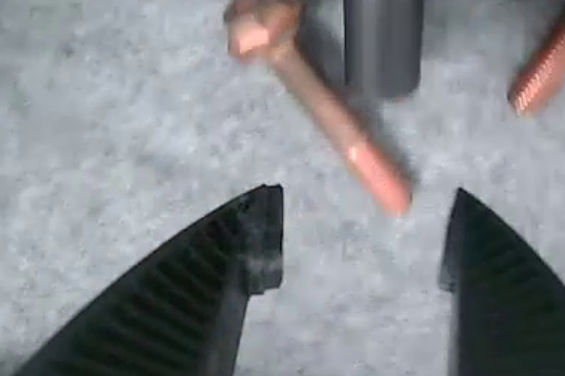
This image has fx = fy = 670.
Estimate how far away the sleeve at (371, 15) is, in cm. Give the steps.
Real size ≈ 1.7 cm
Opposite edges: (343, 15), (423, 15)
Size in pixels = 423 - 343 = 80 px
Depth = focal length · real size / size in pixels = 670 · 1.7 / 80 = 14.2 cm
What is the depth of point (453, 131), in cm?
18.0
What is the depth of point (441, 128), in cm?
18.0
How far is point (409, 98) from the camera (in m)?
0.17
